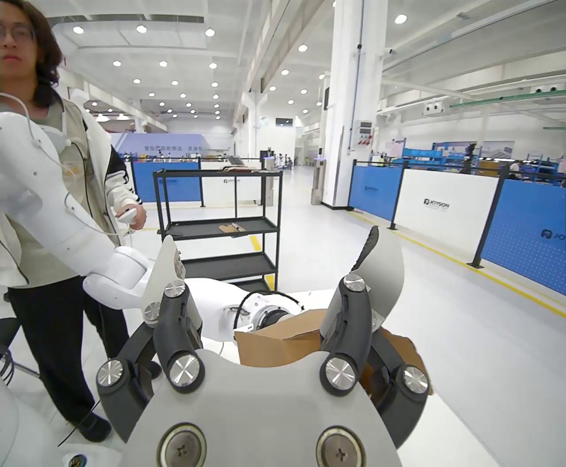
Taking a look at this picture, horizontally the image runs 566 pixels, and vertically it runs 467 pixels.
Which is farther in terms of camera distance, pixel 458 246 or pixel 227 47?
pixel 227 47

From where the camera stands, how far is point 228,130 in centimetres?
589.1

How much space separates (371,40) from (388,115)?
9.420ft

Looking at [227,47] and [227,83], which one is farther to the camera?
[227,83]

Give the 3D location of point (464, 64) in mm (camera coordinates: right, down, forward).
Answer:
(3984, -3330, 3729)

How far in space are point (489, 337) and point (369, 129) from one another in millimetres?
3627

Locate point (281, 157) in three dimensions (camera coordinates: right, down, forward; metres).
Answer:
(0.329, -1.993, 5.865)

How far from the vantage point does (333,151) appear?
4.146 m

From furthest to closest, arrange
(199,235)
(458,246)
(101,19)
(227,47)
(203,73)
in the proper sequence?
(203,73), (227,47), (101,19), (458,246), (199,235)

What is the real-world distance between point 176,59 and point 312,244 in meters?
5.236

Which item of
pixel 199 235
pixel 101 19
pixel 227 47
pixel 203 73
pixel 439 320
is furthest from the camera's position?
pixel 203 73

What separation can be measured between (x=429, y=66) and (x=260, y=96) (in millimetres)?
4040

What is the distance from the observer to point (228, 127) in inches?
230.95

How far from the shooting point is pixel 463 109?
404.0 cm

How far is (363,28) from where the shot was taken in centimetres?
305.6

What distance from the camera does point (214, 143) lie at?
5.568 m

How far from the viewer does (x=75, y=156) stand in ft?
2.162

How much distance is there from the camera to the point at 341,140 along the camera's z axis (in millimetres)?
3872

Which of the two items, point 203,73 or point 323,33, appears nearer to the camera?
point 323,33

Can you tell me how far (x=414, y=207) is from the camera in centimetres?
304.1

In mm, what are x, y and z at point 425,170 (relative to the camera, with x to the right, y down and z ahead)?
(2225, -837, 2858)

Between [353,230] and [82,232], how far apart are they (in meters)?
3.378

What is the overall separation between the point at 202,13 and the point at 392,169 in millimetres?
4456
